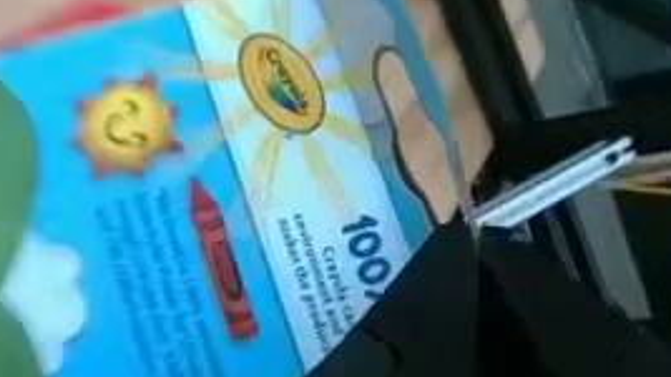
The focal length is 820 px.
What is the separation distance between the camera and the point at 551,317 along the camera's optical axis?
0.251 feet

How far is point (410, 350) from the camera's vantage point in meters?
0.070

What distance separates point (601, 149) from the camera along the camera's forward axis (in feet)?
2.088

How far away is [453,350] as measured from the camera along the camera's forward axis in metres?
0.071

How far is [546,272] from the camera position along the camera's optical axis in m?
0.088

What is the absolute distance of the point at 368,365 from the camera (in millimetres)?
68

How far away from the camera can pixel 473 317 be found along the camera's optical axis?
0.078m

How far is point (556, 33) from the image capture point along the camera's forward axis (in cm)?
81.3

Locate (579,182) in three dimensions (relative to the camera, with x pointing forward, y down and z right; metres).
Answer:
(0.640, -0.005, 0.195)

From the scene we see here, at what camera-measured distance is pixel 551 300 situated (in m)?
0.081
